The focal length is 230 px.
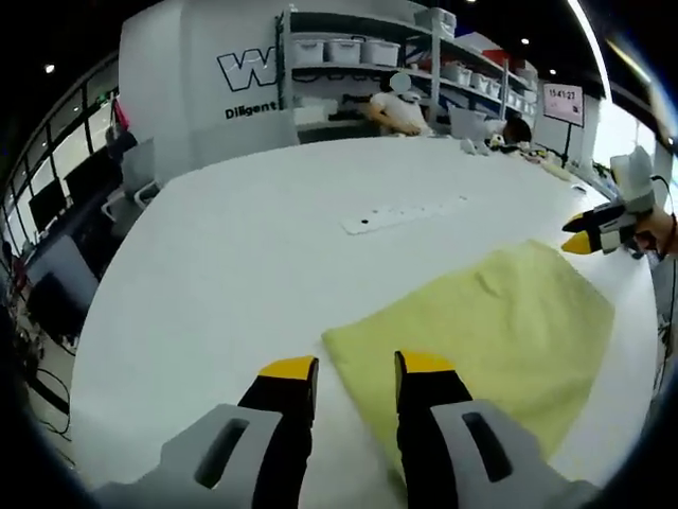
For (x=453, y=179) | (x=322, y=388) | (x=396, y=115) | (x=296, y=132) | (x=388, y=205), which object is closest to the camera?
(x=322, y=388)

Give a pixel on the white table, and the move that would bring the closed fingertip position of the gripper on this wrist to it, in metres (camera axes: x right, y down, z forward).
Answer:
(233, 275), offset (-0.128, -0.026, 0.117)

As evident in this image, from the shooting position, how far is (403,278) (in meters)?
0.23

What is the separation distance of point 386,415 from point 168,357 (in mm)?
202

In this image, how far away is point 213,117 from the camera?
1676 millimetres

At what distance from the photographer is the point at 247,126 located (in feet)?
2.38

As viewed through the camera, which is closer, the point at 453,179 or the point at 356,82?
the point at 453,179

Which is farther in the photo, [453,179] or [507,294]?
[453,179]

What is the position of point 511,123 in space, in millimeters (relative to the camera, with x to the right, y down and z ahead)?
(1318, -1032, 1173)

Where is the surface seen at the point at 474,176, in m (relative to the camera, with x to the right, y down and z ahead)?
(0.351, -0.210, 0.508)

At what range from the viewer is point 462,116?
175.6cm

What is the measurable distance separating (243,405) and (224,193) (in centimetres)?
47.9

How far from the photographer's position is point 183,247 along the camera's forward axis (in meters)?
0.29

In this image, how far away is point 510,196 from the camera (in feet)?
1.38

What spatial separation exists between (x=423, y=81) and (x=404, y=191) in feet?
9.03

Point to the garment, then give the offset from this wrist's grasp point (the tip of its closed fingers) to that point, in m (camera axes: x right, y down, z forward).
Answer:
(482, 329), offset (0.131, 0.019, 0.047)

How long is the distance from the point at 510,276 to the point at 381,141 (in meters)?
0.73

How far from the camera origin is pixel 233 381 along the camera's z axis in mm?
146

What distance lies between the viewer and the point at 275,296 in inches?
8.58
